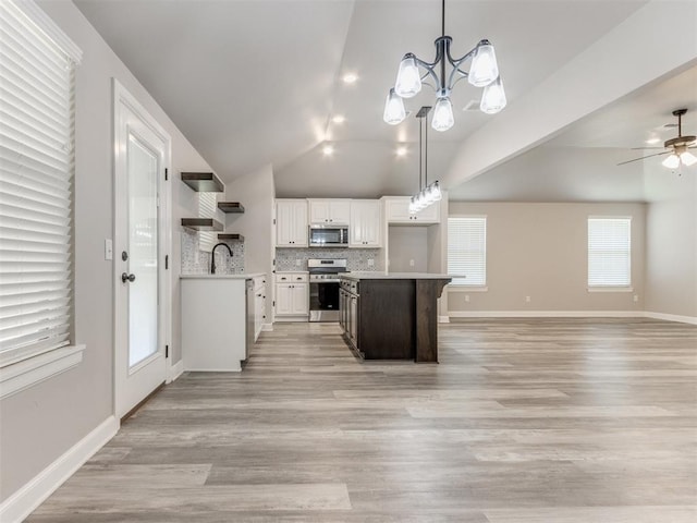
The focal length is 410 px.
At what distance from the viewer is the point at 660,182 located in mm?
7277

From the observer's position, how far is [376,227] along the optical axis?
7.61 meters

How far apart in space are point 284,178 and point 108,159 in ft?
16.6

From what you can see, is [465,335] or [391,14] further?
[465,335]

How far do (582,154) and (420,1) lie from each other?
489cm

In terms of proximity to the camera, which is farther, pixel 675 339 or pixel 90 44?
pixel 675 339

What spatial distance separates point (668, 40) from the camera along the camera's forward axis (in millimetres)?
2717

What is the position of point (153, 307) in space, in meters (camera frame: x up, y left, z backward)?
(-0.37, 1.55, -3.21)

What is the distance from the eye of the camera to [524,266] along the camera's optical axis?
8.18 m

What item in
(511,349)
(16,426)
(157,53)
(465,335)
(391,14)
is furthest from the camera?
(465,335)

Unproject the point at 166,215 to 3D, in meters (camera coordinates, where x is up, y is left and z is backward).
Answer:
(0.39, 1.52, -3.38)

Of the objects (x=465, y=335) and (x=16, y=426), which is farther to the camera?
(x=465, y=335)

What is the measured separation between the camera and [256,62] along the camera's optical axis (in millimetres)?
3285

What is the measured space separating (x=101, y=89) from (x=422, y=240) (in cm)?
653

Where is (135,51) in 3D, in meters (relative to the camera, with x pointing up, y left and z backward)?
(1.30, 1.32, -2.51)

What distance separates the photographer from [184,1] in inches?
90.8

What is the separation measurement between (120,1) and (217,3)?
1.93 ft

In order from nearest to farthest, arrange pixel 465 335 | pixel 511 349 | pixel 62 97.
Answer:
pixel 62 97 < pixel 511 349 < pixel 465 335

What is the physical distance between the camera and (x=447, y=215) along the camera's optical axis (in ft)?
24.5

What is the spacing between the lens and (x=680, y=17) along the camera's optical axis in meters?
2.62

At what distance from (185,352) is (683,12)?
4.62m

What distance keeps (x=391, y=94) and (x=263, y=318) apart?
4.34 m

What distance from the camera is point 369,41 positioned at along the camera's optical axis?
360cm
